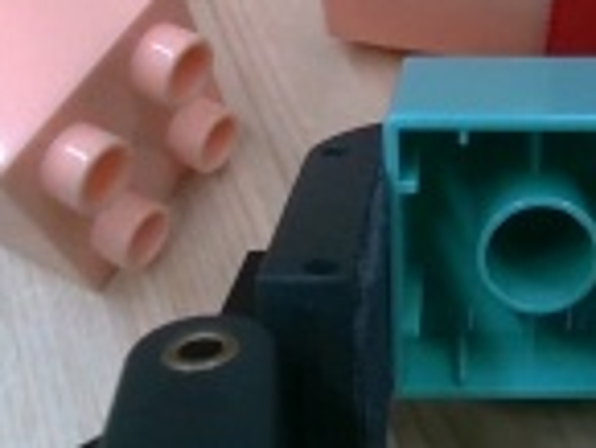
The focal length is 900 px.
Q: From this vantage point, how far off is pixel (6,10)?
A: 10.9cm.
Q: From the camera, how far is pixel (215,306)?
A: Depth: 12.3cm.
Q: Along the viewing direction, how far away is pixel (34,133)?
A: Estimated at 10.1cm.
